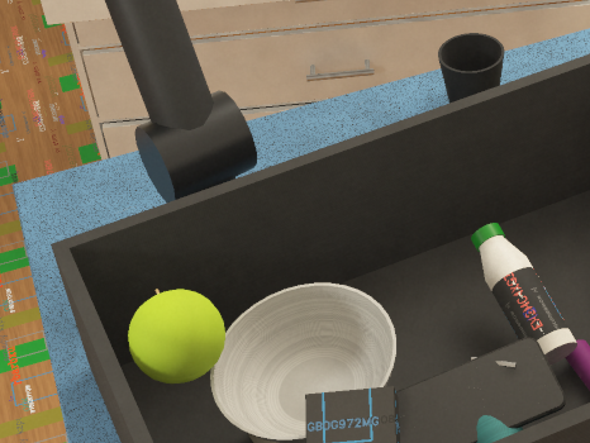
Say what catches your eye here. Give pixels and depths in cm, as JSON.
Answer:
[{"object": "cup", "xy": [470, 65], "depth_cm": 170.2}, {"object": "phone", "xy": [472, 395], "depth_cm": 130.9}, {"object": "bottle", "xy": [522, 294], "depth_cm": 138.6}]

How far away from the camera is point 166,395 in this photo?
1447mm

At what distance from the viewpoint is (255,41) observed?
2446 mm

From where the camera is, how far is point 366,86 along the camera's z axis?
251.0cm

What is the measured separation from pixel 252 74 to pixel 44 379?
0.60 metres

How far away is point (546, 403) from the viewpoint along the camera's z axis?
1.30 meters

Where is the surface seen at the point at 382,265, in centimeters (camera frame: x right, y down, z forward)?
(8.9, 4.4, 153.6)

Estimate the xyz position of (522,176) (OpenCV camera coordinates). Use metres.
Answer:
(0.231, -0.046, 1.534)

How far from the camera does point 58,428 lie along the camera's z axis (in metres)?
2.29

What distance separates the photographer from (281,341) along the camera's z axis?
1.35 m

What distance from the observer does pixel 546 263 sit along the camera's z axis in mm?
1513

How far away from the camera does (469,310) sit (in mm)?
1479
